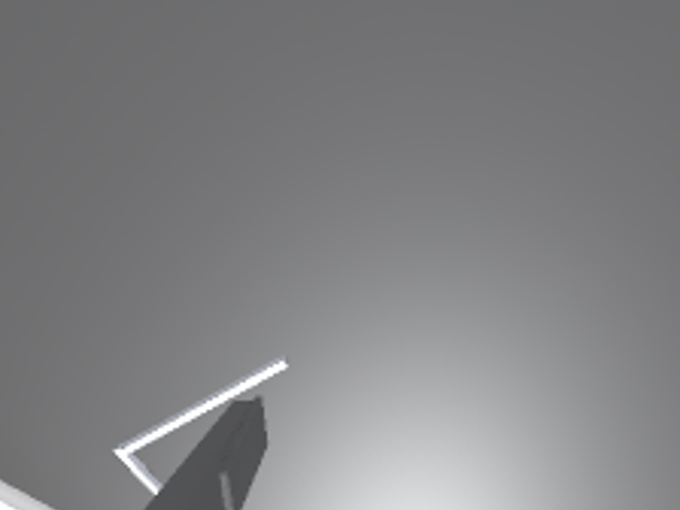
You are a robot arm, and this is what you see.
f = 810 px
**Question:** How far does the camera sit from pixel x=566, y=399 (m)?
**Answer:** 0.176 m, roughly.

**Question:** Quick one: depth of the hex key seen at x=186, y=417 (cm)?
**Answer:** It's roughly 19.3 cm from the lens.

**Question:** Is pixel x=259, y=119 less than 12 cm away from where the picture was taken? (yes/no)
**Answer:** No.

